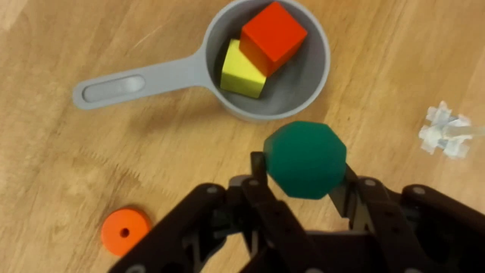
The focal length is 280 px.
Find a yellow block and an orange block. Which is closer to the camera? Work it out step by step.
Yellow block: at (242, 74), depth ≈ 20.7 cm
Orange block: at (274, 36), depth ≈ 18.5 cm
Compare the depths: 18.5 < 20.7
Closer to the camera: orange block
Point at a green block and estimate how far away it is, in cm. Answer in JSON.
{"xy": [305, 161], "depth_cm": 14.1}
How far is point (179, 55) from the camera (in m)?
0.242
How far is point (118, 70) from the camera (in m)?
0.237
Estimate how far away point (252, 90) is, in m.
0.223
